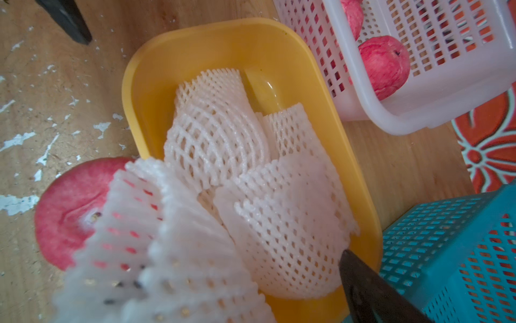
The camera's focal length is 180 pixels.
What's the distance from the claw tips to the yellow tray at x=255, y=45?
18.5 centimeters

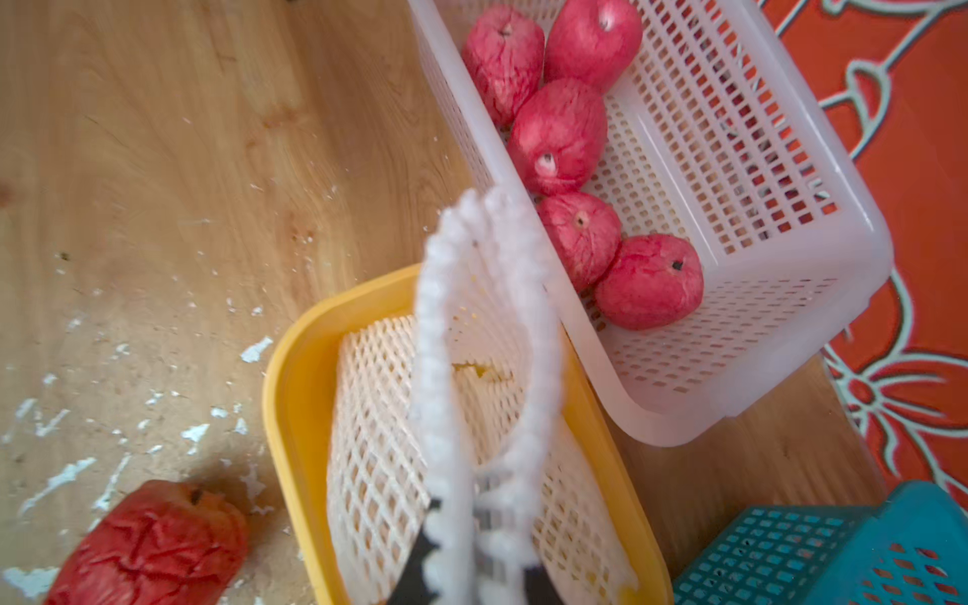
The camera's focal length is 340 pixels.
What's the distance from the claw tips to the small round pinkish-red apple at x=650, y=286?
18.9 centimeters

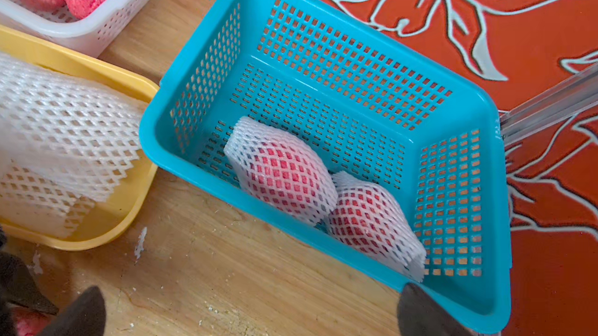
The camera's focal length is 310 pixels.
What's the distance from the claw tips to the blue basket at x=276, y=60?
37.7 centimeters

